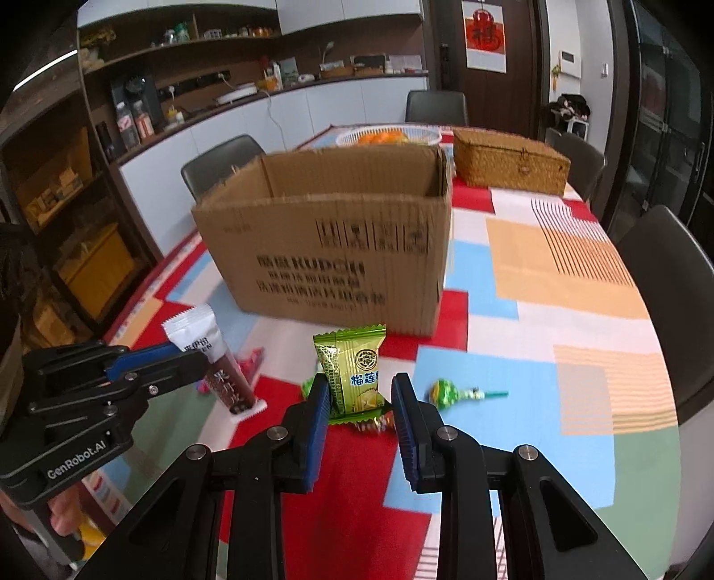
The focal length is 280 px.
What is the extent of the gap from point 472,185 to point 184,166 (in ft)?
2.865

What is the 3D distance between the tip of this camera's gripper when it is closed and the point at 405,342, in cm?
14.8

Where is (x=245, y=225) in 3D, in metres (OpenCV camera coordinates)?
(-0.097, -0.068, 0.210)

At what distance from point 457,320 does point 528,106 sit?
8.077ft

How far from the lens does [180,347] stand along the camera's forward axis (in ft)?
0.412

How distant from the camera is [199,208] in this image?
210mm

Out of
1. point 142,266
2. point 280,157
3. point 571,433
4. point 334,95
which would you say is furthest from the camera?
point 334,95

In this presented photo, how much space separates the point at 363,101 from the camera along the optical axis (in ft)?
5.148

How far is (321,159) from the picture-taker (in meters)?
0.291

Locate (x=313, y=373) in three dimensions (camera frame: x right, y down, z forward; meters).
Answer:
(-0.046, 0.064, 0.259)

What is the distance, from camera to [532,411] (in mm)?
202

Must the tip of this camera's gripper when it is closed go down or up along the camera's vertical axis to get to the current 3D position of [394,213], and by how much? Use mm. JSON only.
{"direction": "up", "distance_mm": 98}

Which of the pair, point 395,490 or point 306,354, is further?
point 306,354

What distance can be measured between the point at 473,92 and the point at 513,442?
8.162 feet

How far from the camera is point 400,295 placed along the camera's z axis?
9.01 inches

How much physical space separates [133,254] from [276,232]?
118.8cm

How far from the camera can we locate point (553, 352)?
0.237m

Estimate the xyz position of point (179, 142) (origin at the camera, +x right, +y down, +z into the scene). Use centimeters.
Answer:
(-75.8, -68.5, 80.5)

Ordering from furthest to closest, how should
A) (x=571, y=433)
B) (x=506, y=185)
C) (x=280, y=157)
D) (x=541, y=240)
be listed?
(x=506, y=185), (x=541, y=240), (x=280, y=157), (x=571, y=433)

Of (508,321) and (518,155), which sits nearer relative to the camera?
(508,321)

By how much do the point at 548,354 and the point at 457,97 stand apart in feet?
5.553

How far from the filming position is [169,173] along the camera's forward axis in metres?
0.816

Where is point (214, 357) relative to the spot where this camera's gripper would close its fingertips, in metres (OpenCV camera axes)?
(-0.088, -0.007, 0.015)

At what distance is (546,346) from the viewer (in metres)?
0.242

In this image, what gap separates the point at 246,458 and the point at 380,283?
0.180m

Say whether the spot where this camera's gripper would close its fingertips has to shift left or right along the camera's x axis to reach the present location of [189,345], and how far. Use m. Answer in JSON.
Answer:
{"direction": "left", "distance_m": 0.095}
